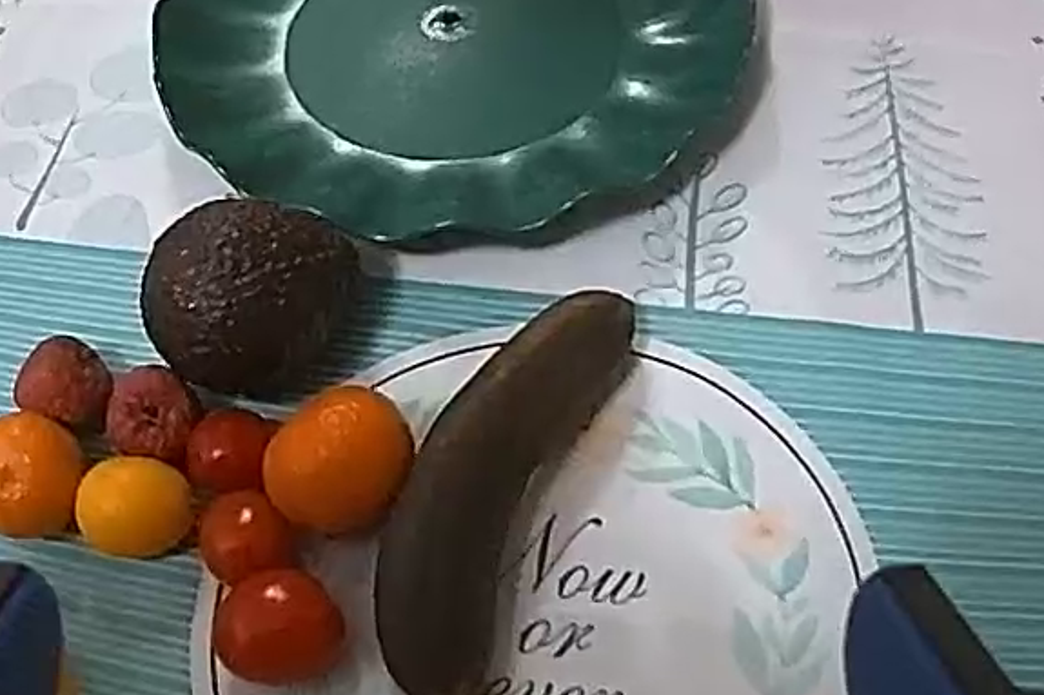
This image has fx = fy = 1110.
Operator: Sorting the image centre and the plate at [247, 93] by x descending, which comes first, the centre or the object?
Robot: the centre
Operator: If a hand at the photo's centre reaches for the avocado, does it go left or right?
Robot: left
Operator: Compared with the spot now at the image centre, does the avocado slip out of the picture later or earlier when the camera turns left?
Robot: later
